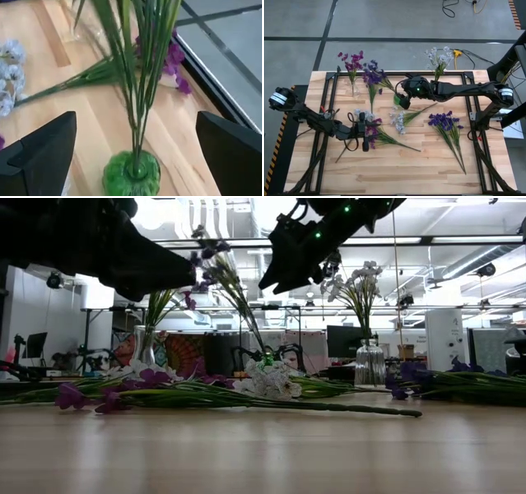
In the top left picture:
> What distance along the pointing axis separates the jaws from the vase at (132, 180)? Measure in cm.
7.7 centimetres in the pointing direction.
